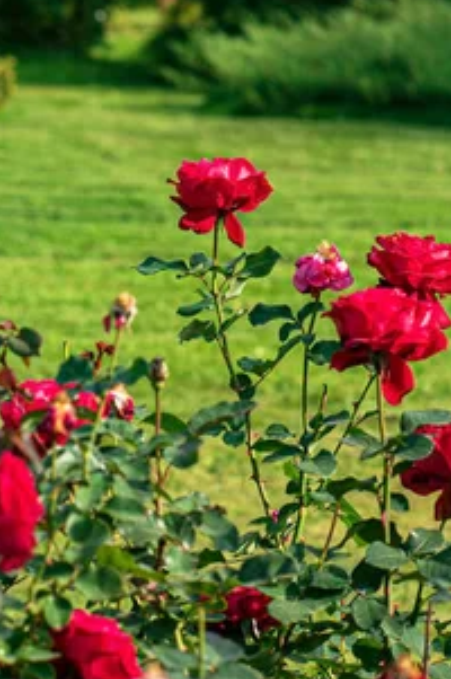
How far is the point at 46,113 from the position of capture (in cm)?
1561

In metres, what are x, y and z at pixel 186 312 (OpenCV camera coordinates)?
(-0.06, -0.04, 2.66)

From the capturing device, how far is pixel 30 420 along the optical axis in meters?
1.99

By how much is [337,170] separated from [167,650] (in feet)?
33.6

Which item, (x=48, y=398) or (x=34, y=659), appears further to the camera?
(x=48, y=398)

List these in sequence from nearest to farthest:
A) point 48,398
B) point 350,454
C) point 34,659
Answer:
point 34,659
point 48,398
point 350,454

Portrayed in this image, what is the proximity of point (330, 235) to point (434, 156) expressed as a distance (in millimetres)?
3458

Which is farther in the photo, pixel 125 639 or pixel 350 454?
pixel 350 454

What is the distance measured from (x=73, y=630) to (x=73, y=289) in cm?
627

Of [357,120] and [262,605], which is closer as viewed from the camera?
[262,605]

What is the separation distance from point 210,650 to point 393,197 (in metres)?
8.97

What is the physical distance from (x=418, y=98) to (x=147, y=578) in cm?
1362

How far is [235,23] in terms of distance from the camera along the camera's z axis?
18433mm

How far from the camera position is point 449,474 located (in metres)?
2.36

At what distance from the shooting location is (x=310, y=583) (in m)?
2.42

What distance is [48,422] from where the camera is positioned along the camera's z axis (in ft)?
6.78

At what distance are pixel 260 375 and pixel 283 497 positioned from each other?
2498 millimetres

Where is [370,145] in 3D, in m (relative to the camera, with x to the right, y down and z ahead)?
(1.06, -1.42, 13.33)

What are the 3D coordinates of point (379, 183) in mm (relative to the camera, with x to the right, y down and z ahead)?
(962, -967, 11367)

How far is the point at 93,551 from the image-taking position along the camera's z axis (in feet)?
6.40

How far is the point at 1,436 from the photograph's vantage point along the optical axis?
5.77ft

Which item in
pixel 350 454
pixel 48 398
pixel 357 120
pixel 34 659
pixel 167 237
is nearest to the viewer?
pixel 34 659

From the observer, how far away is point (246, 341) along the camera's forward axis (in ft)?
23.9
